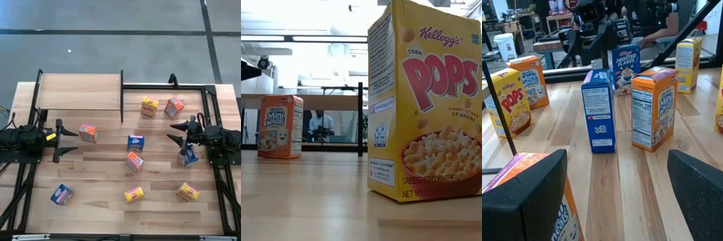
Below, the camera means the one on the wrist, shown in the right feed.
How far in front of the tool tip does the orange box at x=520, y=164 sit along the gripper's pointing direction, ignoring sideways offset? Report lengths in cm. 4.8 cm forward.
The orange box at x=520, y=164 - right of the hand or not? no
